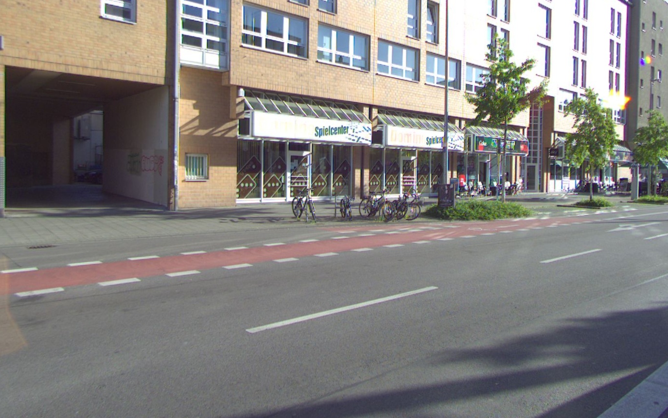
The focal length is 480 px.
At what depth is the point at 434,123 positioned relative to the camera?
1104 inches

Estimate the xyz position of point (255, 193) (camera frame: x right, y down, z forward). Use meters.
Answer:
(-3.41, -0.66, 20.85)

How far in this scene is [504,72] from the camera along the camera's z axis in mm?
20892

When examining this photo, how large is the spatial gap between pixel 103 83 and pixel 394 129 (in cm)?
1336

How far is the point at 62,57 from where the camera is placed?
1462cm

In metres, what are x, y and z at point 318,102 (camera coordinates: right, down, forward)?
(-0.79, -5.24, 24.51)

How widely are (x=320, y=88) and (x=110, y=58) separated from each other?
9019 mm

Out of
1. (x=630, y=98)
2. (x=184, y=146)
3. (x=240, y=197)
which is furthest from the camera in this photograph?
(x=630, y=98)

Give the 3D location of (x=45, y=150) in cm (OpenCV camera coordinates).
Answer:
(-1740, -338, 2868)

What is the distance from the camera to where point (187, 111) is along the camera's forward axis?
714 inches

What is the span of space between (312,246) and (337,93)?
13176 millimetres

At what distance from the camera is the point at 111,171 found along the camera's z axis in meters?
22.3

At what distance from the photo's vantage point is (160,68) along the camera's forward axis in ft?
54.6

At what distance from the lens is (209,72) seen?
732 inches

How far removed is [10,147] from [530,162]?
1358 inches

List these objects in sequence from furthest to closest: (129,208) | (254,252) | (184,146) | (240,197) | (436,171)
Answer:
(436,171) → (240,197) → (184,146) → (129,208) → (254,252)

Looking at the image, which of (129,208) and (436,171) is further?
(436,171)

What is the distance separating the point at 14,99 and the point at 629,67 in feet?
165

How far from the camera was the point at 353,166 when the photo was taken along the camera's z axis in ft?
79.6

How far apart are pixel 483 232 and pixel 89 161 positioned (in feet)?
106

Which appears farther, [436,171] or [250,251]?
[436,171]

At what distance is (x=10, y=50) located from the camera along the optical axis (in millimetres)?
13712
